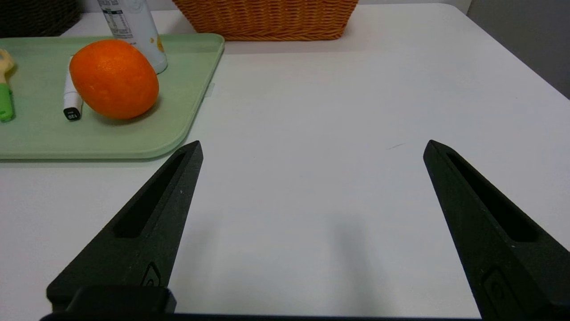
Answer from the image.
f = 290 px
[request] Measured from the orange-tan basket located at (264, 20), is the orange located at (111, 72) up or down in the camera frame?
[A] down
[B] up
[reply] A
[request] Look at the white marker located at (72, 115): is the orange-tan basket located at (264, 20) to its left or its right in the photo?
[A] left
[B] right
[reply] B
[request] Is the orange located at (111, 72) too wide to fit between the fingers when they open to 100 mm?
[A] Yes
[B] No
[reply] B
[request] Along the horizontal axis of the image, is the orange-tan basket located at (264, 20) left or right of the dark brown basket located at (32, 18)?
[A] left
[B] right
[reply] B
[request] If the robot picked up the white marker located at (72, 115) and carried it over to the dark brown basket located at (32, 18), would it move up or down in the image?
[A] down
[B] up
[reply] B
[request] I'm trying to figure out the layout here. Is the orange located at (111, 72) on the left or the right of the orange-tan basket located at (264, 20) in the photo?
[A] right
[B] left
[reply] B
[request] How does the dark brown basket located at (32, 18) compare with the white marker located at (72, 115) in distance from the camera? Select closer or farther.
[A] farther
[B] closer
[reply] A
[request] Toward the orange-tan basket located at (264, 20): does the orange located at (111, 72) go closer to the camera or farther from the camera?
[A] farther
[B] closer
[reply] A
